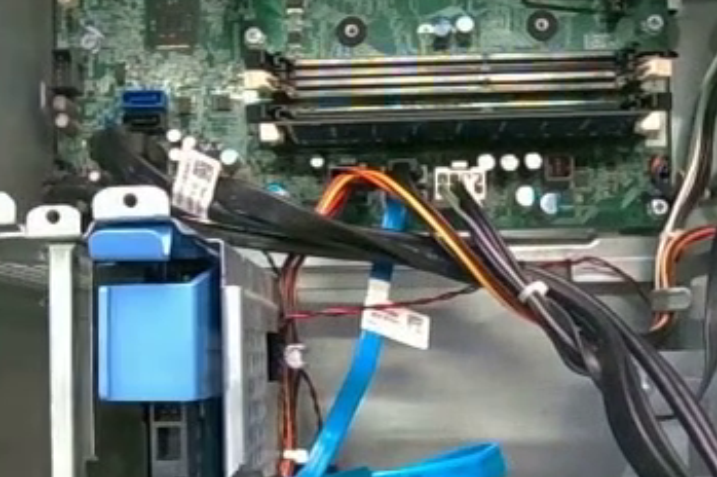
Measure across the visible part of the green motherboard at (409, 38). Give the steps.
Real size ≈ 24.4 cm
Edge pixels: (58, 38), (674, 38)
Size in the image = 674 - 58 = 616 px
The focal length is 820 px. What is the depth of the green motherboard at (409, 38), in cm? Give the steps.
Depth = focal length × real size / size in the image = 820 × 24.4 / 616 = 32.5 cm
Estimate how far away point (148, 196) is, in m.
0.18
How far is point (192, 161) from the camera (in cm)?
24.9
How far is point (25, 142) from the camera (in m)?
0.29
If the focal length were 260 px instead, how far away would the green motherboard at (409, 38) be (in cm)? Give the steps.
Depth = focal length × real size / size in the image = 260 × 24.4 / 616 = 10.3 cm
